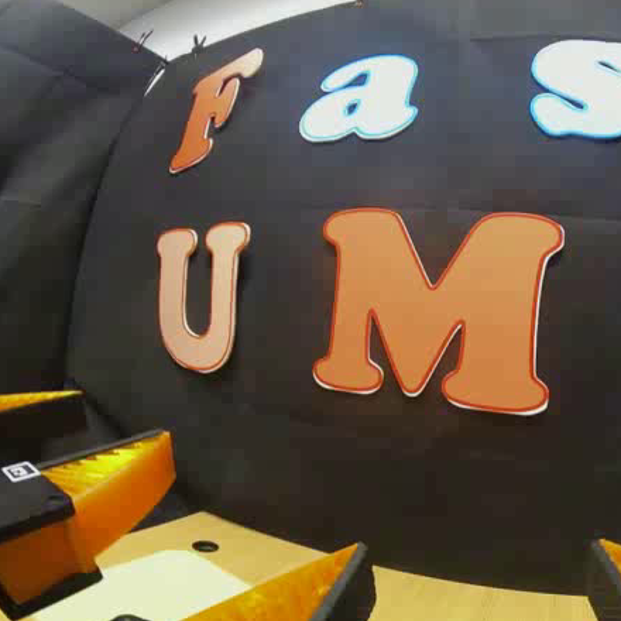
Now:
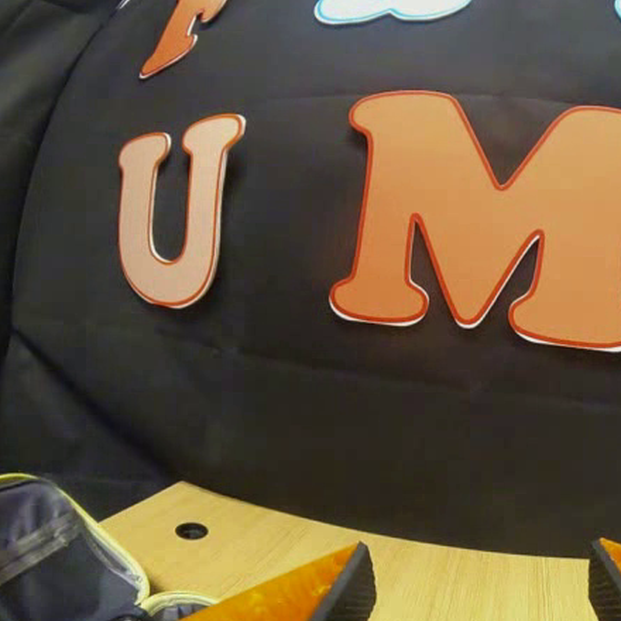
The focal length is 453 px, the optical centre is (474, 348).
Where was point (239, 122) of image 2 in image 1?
[246, 229]
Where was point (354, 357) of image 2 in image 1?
[333, 416]
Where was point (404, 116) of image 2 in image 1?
[361, 230]
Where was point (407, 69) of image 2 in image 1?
[366, 183]
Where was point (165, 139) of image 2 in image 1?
[193, 235]
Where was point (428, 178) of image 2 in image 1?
[379, 280]
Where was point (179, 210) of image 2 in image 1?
[205, 296]
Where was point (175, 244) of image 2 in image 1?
[202, 323]
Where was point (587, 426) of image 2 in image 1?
[512, 475]
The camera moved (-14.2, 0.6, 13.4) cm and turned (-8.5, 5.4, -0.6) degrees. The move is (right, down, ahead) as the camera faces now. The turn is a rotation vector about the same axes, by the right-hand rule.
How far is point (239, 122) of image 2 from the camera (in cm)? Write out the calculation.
Match in image 1: (246, 229)
Lens distortion: too large to triangulate
Depth ~ 47.8 cm
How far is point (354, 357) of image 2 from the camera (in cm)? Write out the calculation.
Match in image 1: (333, 416)
Lens distortion: too large to triangulate
Depth ~ 53.3 cm
